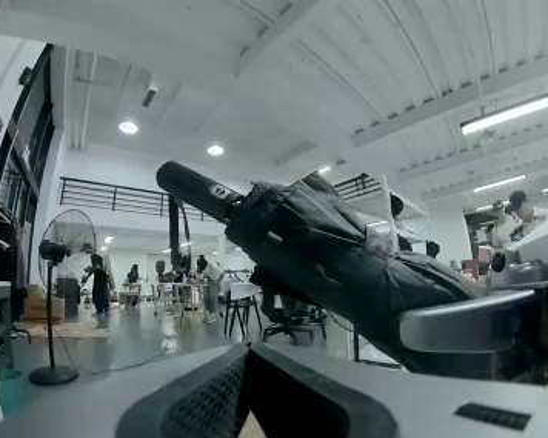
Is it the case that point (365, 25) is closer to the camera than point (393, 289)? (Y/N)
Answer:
N
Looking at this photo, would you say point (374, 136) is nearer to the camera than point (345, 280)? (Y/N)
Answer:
N
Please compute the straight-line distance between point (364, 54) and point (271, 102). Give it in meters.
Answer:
1.01
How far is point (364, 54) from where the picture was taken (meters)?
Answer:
1.87
